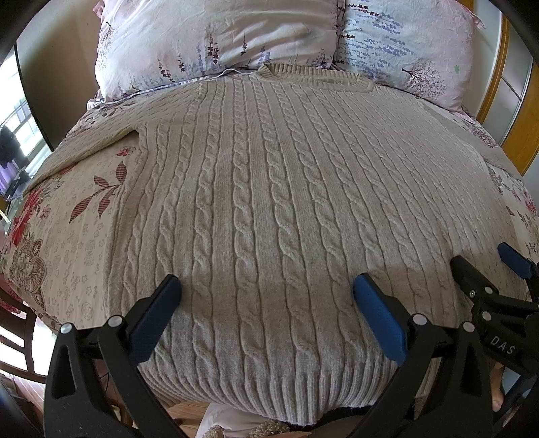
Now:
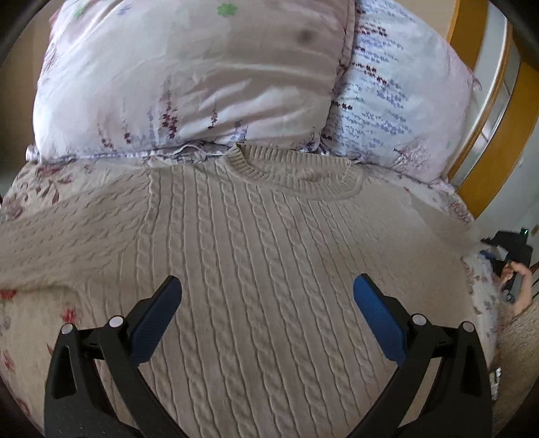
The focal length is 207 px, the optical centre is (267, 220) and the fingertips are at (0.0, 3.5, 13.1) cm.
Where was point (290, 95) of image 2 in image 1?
[298, 27]
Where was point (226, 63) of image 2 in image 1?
[247, 11]
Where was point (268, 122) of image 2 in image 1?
[284, 45]
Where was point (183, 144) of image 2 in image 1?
[224, 69]
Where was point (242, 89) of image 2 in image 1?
[261, 26]
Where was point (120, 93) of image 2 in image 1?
[174, 38]
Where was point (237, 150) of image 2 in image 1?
[265, 67]
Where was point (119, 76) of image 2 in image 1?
[172, 28]
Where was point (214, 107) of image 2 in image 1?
[244, 39]
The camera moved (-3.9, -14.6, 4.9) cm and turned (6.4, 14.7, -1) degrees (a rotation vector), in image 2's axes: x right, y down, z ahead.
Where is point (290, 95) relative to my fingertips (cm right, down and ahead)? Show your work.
Same point in image 1: (298, 27)
Lens distortion: too large to triangulate
Depth by eye: about 24.2 cm
Right of the camera: about 3.1 cm
Down from the camera: about -16.9 cm
Offset = (right, down, depth) - fingertips = (3.1, -16.9, 24.2) - (0.0, 3.5, 13.1) = (3.1, -20.4, 11.1) cm
Between the fingers? no
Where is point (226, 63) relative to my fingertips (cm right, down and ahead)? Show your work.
Same point in image 1: (247, 11)
Lens distortion: noticeable, but triangulation still works here
Corrected for the turn = (247, 11) rotated by (-6.4, -14.7, 1) degrees = (199, 43)
Parallax in x = 199 - 226 = -27 px
Pixels from centre = 199 - 267 = -68 px
Depth = (focal length * move right - pixels from centre * move ahead) / parallax = (207 * (-3.9) - (-68) * 4.9) / (-27) = (-807.3 - (-333.2)) / (-27) = -474.1 / (-27) = 17.6 cm
Right of the camera: about -4.5 cm
Down from the camera: about -17.2 cm
Offset = (right, down, depth) - fingertips = (-4.5, -17.2, 17.6) - (0.0, 3.5, 13.1) = (-4.5, -20.7, 4.5) cm
Between the fingers? no
